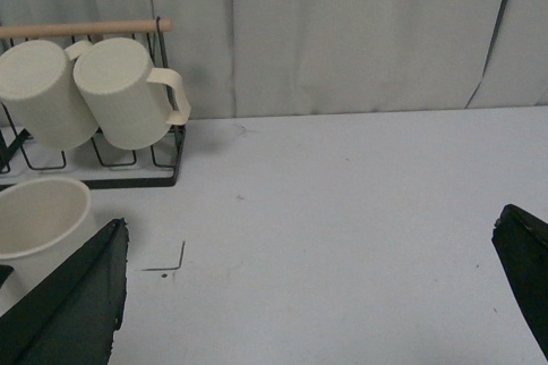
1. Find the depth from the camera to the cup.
~0.409 m.
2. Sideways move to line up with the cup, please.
0.215 m to the left.
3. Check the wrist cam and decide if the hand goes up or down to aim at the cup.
Down.
